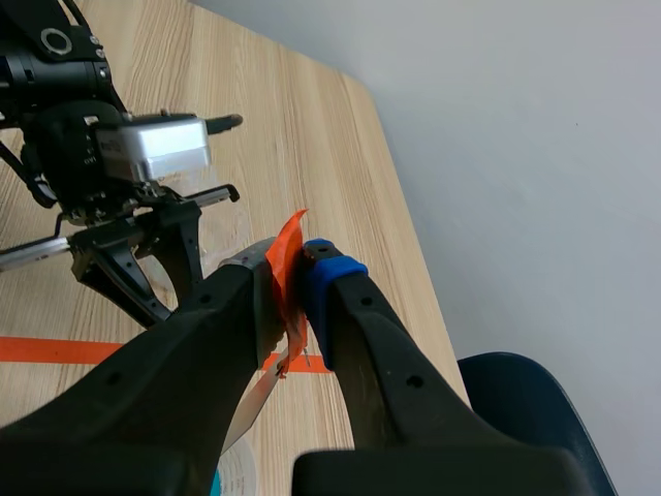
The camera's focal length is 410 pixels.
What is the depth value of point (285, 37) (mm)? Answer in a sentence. The camera sees point (285, 37) at a depth of 921 mm.
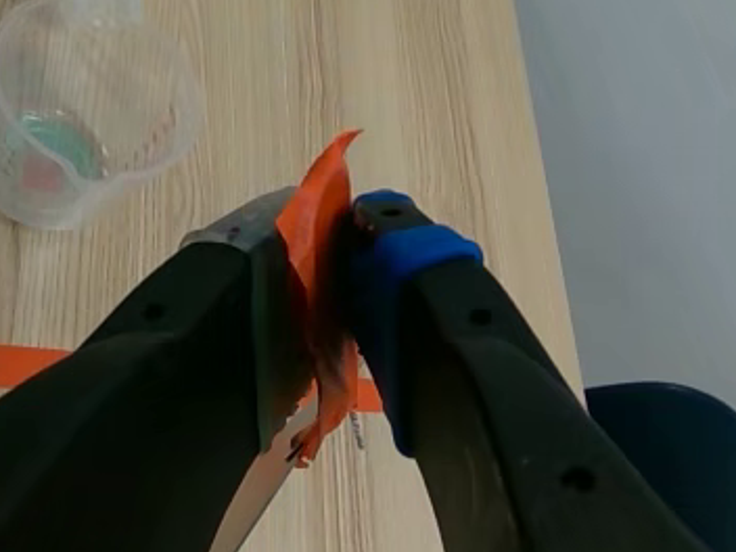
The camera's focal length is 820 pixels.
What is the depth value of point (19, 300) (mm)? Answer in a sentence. The camera sees point (19, 300) at a depth of 399 mm.
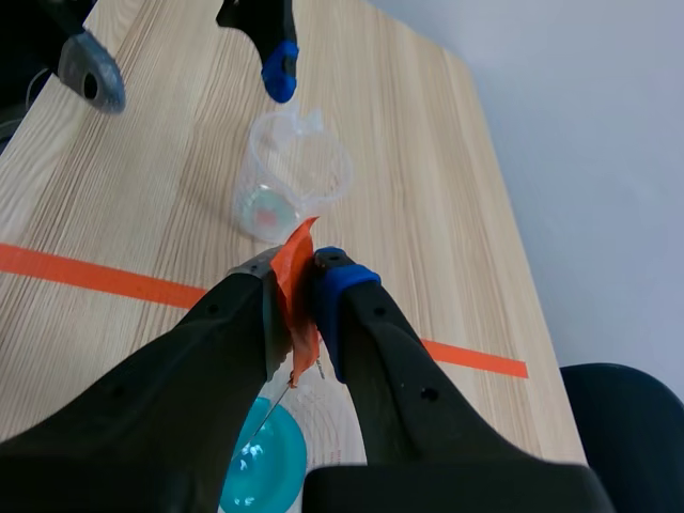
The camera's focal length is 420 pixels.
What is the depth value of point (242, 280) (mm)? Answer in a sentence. The camera sees point (242, 280) at a depth of 99 mm.
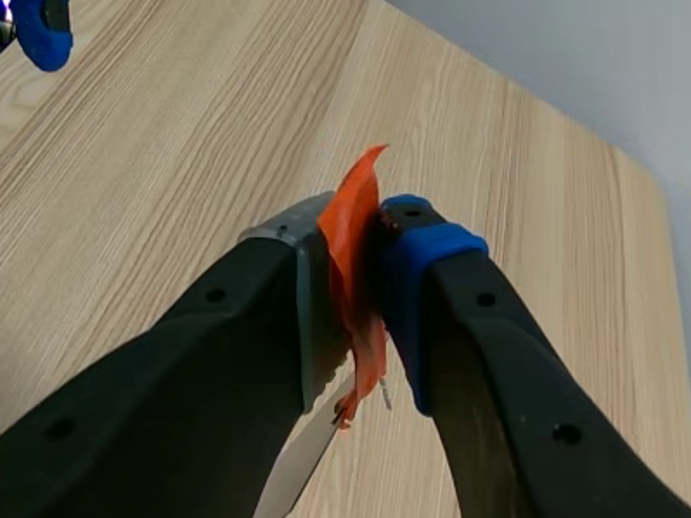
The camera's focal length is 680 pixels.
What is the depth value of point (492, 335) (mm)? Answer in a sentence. The camera sees point (492, 335) at a depth of 80 mm.
